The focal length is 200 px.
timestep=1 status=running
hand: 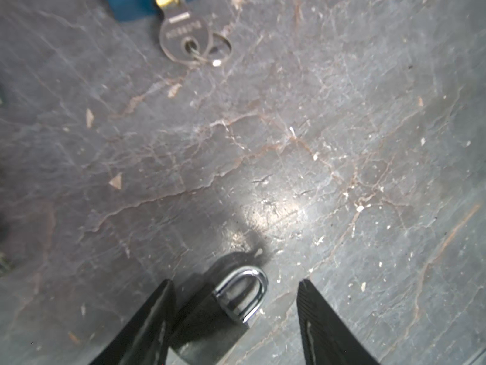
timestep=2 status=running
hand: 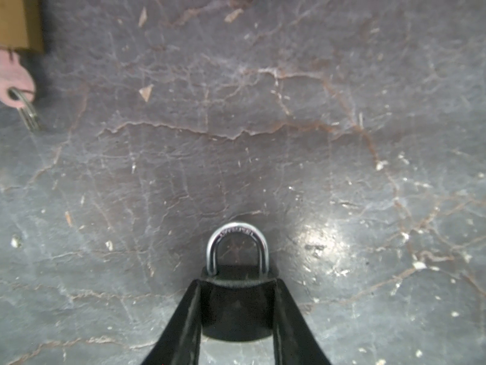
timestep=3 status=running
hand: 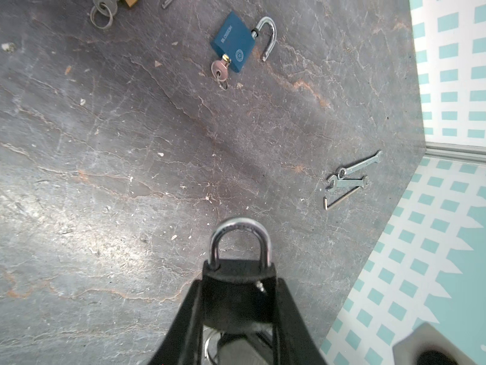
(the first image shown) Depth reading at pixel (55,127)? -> Approximately 0.071 meters.
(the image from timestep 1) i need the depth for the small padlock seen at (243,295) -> 0.113 meters, roughly.
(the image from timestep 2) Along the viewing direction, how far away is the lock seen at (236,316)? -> Estimated at 0.080 meters.
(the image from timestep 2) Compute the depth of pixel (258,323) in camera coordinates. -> That's 0.081 meters.
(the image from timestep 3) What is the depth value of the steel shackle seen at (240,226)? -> Estimated at 0.087 meters.
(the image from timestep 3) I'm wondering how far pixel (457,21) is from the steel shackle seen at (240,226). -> About 0.606 meters apart.
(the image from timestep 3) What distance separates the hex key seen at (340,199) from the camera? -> It's about 0.410 meters away.
